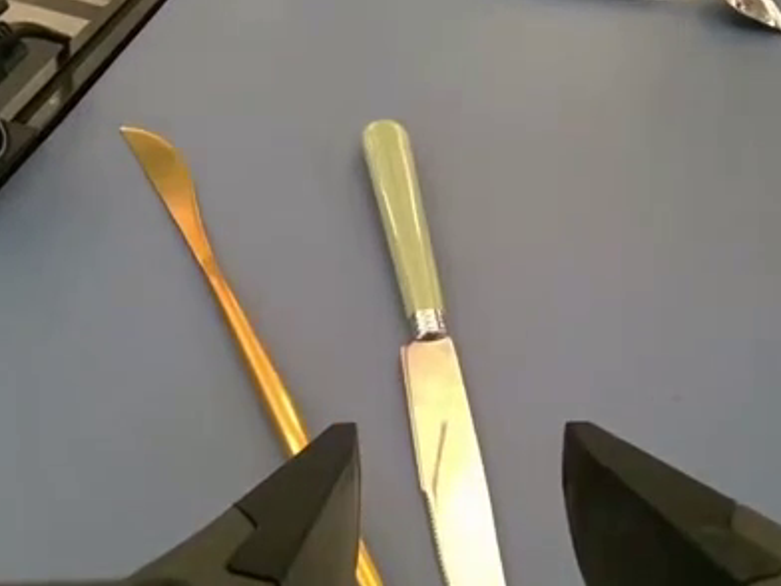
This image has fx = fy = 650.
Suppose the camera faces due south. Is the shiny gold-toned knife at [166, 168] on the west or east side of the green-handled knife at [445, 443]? east
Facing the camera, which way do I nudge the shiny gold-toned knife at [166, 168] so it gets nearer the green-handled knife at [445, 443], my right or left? left
